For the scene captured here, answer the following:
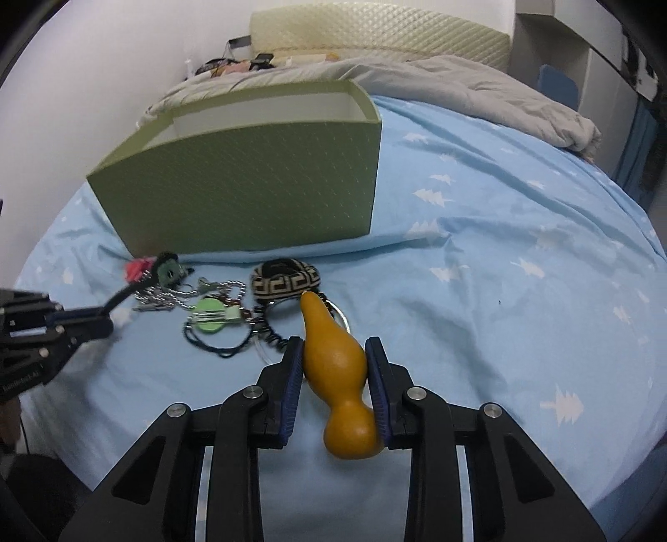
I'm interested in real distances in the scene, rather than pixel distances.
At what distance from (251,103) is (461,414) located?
1.139 ft

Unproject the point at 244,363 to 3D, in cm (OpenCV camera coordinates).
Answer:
(-5.5, 5.4, 15.0)

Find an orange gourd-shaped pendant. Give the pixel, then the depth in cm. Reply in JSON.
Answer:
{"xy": [337, 367], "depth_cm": 10.2}

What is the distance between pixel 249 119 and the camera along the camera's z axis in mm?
266

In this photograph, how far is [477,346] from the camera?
13.9 centimetres

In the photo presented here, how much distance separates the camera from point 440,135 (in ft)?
1.270

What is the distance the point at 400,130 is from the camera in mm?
369

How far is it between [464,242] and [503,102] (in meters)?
0.730

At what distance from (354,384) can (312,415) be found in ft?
0.163

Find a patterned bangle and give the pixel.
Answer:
(285, 282)

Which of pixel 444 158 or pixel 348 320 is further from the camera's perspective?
pixel 444 158

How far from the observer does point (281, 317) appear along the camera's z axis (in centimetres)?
17.3

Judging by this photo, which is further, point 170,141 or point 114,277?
point 114,277

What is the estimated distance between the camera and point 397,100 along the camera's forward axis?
0.512 meters

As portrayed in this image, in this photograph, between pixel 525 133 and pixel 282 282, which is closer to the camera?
pixel 282 282

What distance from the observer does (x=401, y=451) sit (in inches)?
4.51

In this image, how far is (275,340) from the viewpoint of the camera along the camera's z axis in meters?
0.159

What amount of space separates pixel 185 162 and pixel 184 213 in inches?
1.77

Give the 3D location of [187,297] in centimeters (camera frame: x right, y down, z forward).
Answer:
(-11.6, 1.6, 18.2)
